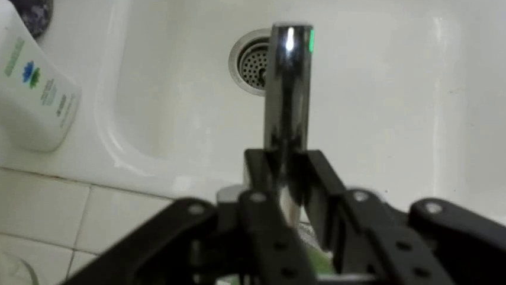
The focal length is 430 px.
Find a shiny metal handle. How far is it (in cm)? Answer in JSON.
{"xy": [290, 41], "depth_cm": 16.1}
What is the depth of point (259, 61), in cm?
64.6
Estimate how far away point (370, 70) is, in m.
0.618
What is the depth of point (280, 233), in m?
0.102
